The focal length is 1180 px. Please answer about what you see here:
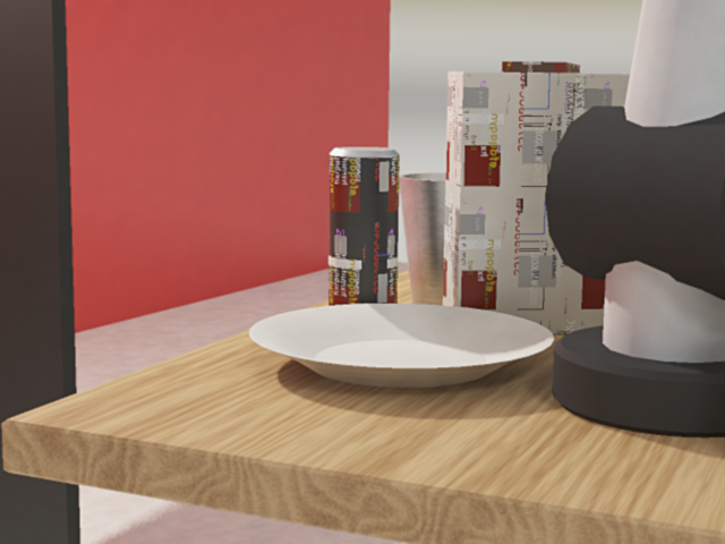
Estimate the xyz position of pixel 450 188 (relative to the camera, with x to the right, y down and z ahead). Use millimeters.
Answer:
(67, -63, 894)

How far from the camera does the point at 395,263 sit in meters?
0.897

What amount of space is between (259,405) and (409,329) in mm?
194

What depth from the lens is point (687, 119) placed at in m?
0.632

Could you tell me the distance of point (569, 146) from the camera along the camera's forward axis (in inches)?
26.51

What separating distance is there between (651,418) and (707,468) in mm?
55

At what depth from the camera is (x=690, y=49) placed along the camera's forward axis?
2.075 ft

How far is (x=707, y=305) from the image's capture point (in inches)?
25.19

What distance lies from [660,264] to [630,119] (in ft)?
0.279

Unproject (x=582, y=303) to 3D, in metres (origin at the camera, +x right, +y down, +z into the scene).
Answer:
(0.164, 0.023, 0.876)

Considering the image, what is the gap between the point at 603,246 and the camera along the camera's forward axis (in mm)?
659

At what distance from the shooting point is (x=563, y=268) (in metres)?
0.870

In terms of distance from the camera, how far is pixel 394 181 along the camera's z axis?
2.898 feet

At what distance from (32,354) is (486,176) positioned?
4.165 feet
